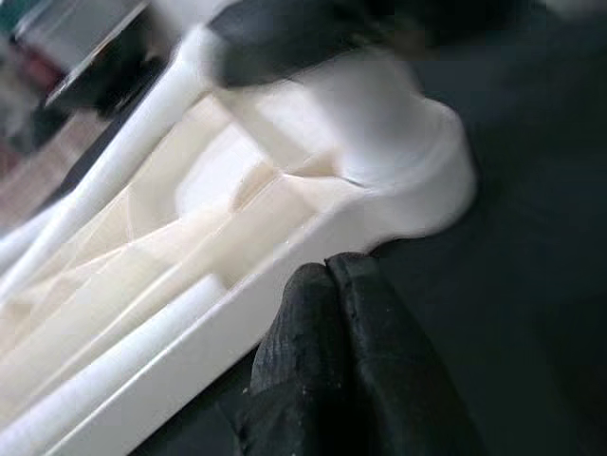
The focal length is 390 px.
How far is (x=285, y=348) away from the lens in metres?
0.063

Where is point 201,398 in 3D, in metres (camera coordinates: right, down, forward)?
(-0.057, 0.092, 0.213)

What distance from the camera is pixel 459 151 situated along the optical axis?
0.562ft

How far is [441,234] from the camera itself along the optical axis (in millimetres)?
177

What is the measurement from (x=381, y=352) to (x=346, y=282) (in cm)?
1.9

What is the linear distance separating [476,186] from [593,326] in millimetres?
78

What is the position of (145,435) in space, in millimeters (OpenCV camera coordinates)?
(-90, 115, 216)

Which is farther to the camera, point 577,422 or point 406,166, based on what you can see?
point 406,166

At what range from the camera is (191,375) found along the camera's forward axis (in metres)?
0.207

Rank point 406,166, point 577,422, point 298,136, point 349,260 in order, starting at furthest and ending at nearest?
point 298,136, point 406,166, point 577,422, point 349,260

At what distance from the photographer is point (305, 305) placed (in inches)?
2.77

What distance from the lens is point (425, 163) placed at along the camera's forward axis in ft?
0.545

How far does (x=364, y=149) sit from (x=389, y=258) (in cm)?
5.4

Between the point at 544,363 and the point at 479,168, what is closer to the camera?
the point at 544,363

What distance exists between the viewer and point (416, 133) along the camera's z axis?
0.161 metres

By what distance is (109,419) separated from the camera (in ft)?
0.664

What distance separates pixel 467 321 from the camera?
0.498ft

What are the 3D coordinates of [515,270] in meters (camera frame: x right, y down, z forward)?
(0.083, 0.015, 0.151)

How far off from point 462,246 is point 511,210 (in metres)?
0.025

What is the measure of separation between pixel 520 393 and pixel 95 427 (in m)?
0.202

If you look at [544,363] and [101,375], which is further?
[101,375]

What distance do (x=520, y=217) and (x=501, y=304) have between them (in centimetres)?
3.9

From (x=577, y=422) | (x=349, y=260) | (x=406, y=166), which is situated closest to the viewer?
(x=349, y=260)
